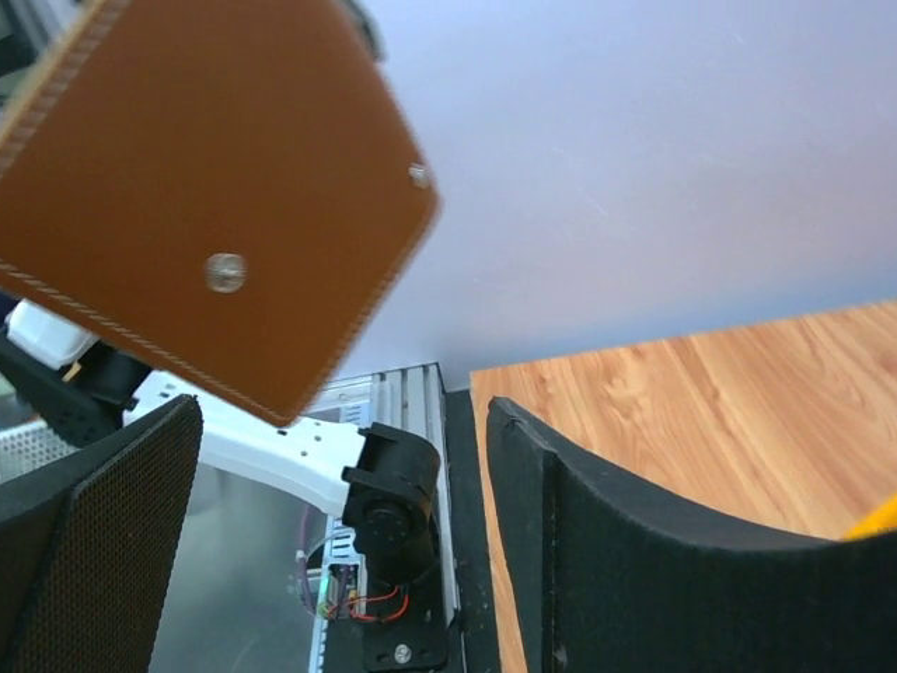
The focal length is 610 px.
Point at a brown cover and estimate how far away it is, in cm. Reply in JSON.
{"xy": [201, 136], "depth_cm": 10.4}
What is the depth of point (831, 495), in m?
0.509
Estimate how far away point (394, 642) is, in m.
0.498
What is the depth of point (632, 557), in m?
0.067
